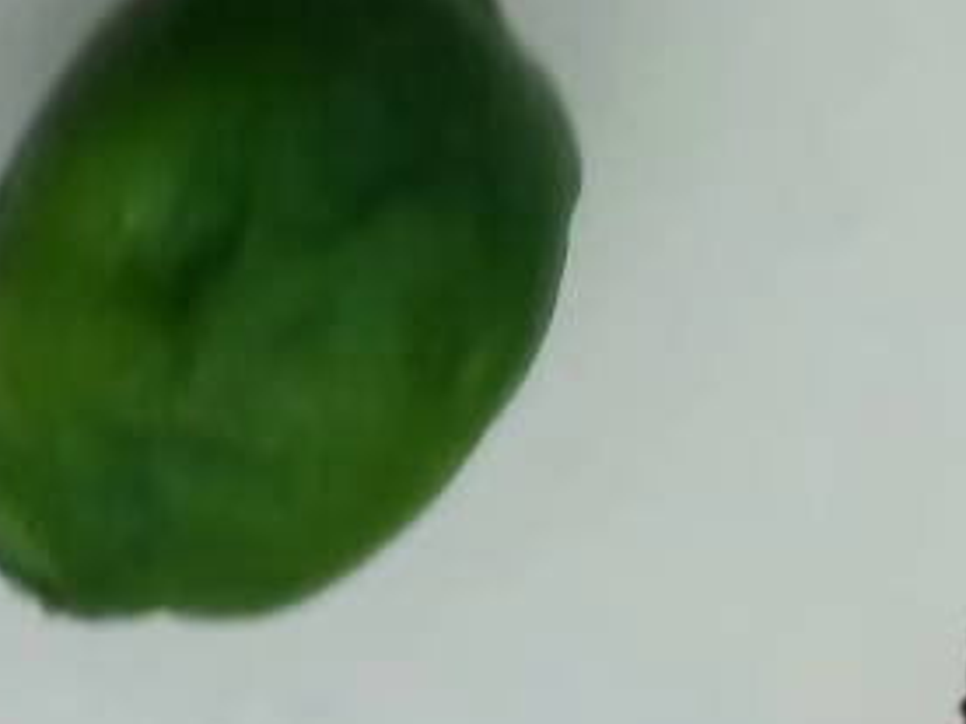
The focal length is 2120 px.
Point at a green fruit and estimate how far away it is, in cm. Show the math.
Position in the image: (253, 295)
Opposite edges: (41, 116), (480, 429)
Size in pixels = √((480 − 41)² + (429 − 116)²) = 539 px
Actual size ≈ 5.7 cm
Depth = focal length × actual size ÷ size in pixels = 2120 × 5.7 ÷ 539 = 22.4 cm
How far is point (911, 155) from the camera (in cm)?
25.2
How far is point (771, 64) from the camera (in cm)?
25.2
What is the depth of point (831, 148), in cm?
25.2
